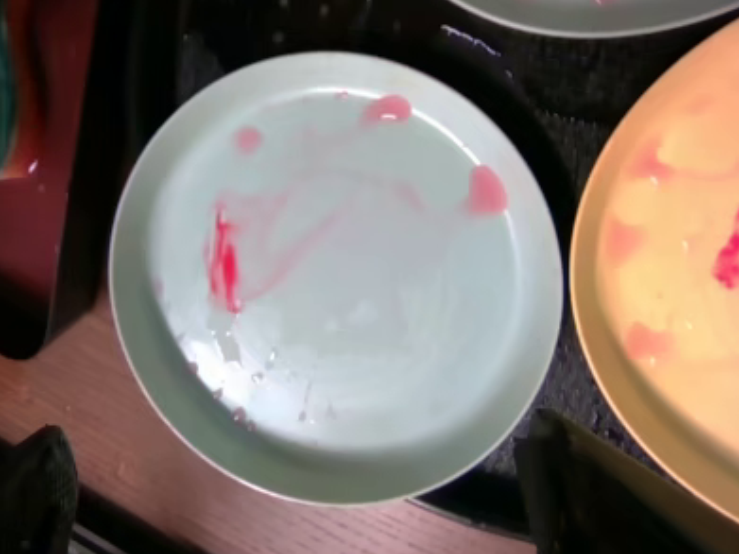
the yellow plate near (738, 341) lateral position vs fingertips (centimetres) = right 16.4
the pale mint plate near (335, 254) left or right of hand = right
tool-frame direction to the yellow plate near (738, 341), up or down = down
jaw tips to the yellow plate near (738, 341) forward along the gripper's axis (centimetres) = 11.4
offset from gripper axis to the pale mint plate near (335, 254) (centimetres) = right 2.2 and down 4.4
